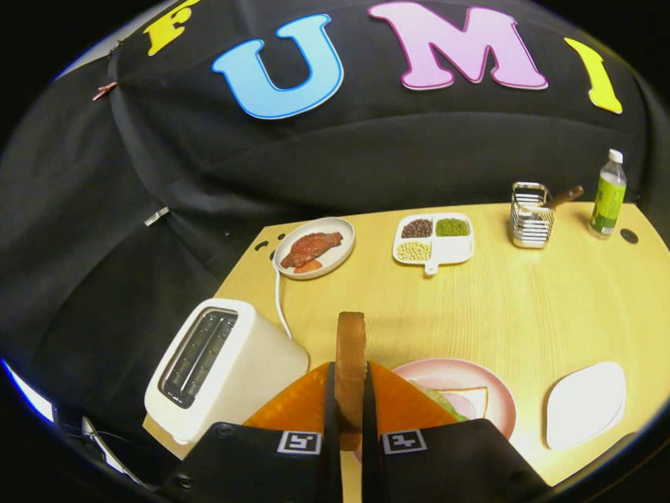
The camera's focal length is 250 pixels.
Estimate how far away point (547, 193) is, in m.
0.362
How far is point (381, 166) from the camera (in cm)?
58.7
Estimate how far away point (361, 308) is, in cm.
41.9
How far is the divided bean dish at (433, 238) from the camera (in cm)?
49.1
